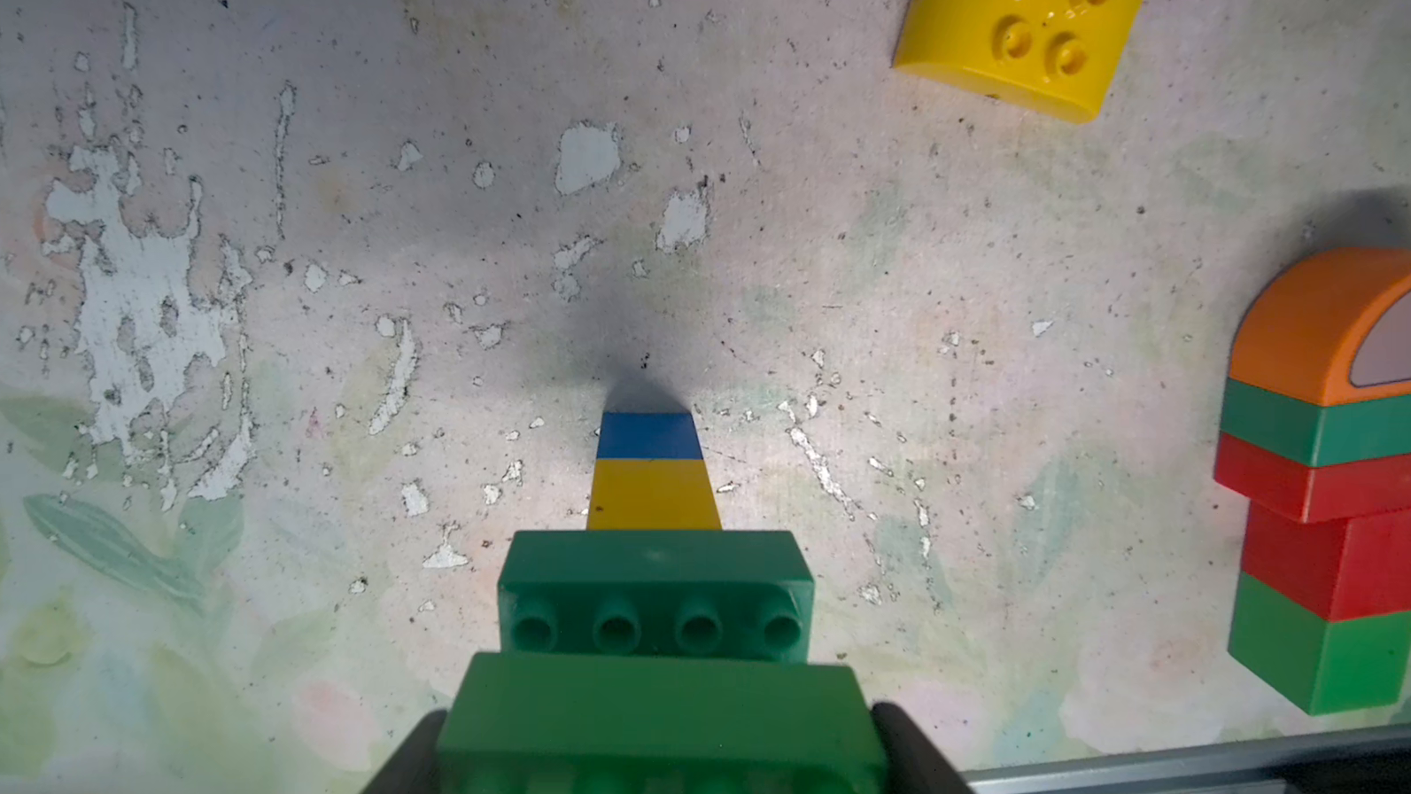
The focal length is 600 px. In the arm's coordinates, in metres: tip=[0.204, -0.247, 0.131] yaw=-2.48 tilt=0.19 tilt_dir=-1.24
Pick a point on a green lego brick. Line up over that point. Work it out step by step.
Green lego brick: pixel (662, 766)
Where the gripper would land: (640, 428)
Offset right in the image ≈ -0.001 m
Offset up in the image ≈ 0.015 m, ignoring height (the point only appears below the landing spot because of the viewpoint)
Image right, in the arm's axes = (cos(yaw), sin(yaw)) = (cos(-2.48), sin(-2.48)) = (-0.789, -0.614)
Image up, in the arm's axes = (-sin(yaw), cos(yaw)) = (0.614, -0.789)
Move = offset right × image right + offset up × image up = -0.001 × (-0.789, -0.614) + 0.015 × (0.614, -0.789) = (0.010, -0.011) m
New position = tip + move = (0.204, -0.247) + (0.010, -0.011) = (0.214, -0.258) m
Length of the move = √(0.010² + (-0.011)²) = 0.015 m
Lined up already (within 0.02 m)? 0.015 < 0.02, so yes
